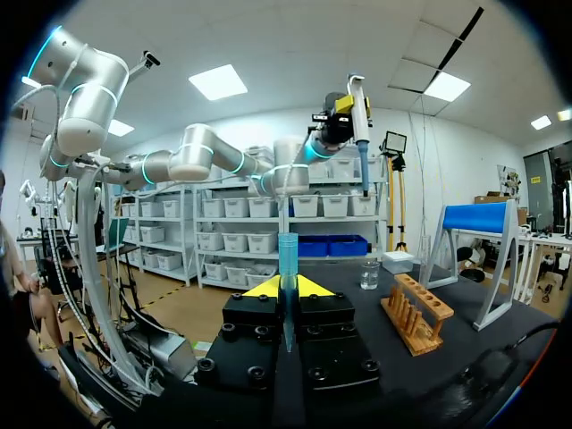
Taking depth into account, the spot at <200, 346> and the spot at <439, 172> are 3.71m apart.
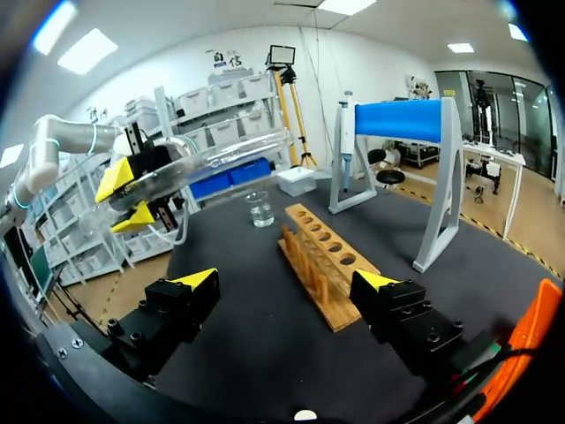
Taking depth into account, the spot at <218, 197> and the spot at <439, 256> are 2.21m apart.
